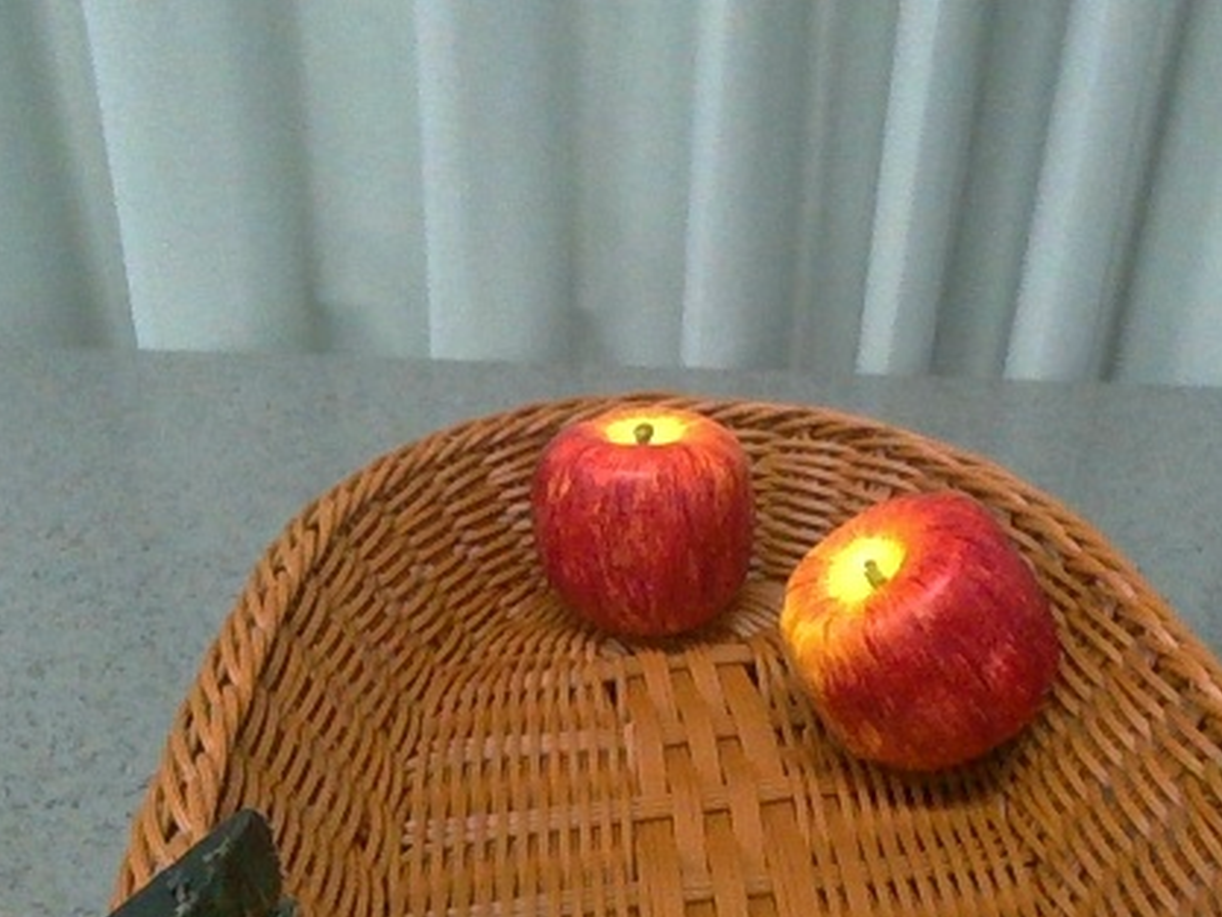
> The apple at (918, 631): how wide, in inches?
2.6 in
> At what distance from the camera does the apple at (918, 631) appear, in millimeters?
282 mm
